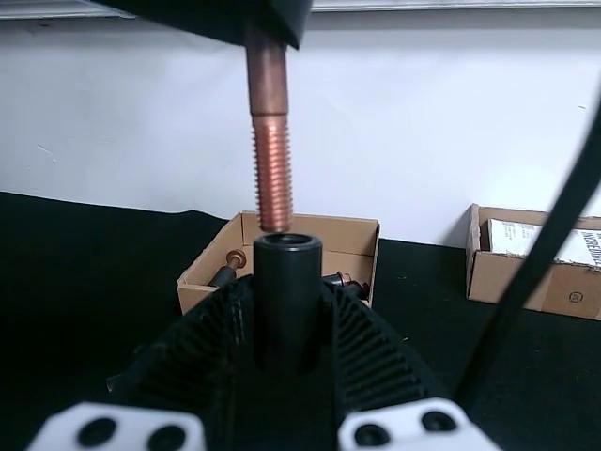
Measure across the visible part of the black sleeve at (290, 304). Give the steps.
Physical size ≈ 1.7 cm
Edge pixels: (254, 304), (318, 304)
Apparent size = 318 - 254 = 64 px
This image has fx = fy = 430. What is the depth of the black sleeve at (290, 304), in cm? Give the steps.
Distance from the camera = focal length * physical size / apparent size = 430 * 1.7 / 64 = 11.4 cm
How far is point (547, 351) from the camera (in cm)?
32.0
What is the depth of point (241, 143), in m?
0.496
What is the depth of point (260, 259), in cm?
11.3
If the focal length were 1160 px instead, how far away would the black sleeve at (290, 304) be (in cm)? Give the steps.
Distance from the camera = focal length * physical size / apparent size = 1160 * 1.7 / 64 = 30.8 cm
